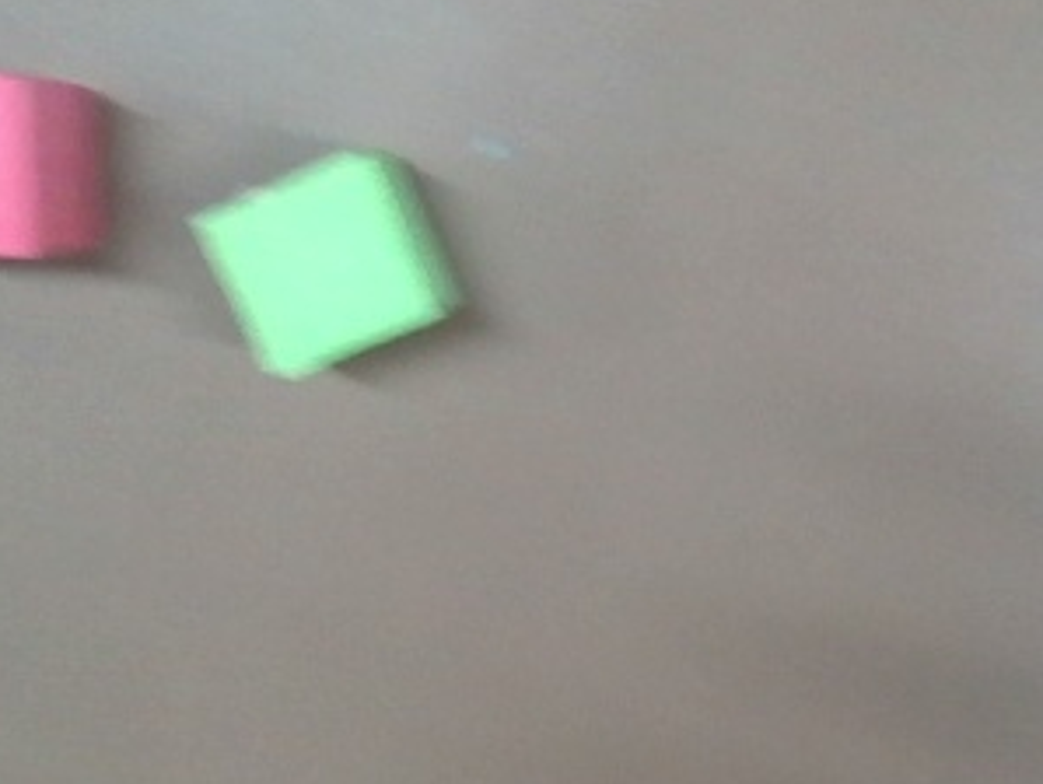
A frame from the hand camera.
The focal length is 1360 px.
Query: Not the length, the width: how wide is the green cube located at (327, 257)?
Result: About 74 mm
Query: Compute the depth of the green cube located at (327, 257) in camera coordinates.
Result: About 475 mm
